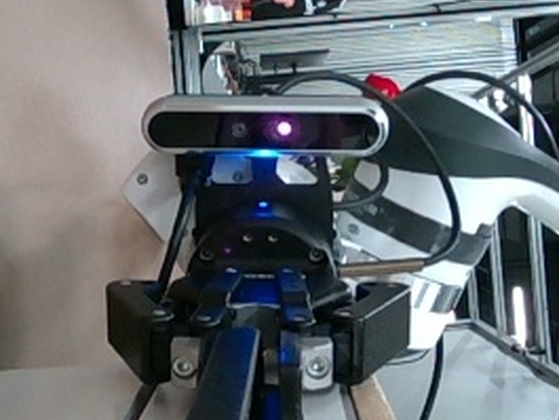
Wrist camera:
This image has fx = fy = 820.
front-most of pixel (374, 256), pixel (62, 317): pixel (374, 256)
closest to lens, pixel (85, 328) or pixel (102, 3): pixel (85, 328)
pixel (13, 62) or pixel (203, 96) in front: pixel (203, 96)
